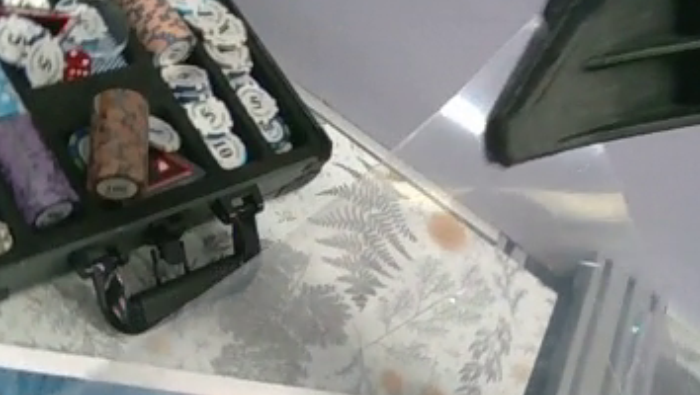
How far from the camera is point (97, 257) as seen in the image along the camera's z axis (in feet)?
1.814

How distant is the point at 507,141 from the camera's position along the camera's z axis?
0.258m

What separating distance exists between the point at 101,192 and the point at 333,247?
22.0 cm

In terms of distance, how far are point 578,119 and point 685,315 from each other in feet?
2.252

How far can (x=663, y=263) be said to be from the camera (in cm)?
85.6

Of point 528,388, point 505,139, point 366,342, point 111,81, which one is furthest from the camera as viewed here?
point 528,388

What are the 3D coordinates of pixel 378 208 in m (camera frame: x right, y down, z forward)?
(0.023, 0.011, 0.764)

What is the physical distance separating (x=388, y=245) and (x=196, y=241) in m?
0.180

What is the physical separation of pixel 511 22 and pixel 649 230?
24.7 centimetres

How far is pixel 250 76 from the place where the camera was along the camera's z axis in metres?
0.710

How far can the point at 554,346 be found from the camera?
775 millimetres

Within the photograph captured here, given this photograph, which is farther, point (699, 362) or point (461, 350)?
point (699, 362)

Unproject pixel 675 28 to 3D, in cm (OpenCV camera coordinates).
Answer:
(9.8, -5.0, 27.9)

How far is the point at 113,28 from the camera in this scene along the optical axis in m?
0.652

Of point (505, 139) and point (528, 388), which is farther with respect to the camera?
point (528, 388)

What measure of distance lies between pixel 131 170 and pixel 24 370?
0.483 feet

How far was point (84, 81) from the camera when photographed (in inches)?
24.05

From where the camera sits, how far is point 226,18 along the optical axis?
71.8cm

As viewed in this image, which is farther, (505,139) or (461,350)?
(461,350)

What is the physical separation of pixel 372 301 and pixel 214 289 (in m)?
0.141

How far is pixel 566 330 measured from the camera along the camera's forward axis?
79.4cm

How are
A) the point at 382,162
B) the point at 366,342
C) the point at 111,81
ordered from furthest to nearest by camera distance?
1. the point at 382,162
2. the point at 366,342
3. the point at 111,81

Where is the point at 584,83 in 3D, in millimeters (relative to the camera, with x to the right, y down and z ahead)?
(69, -33, 267)
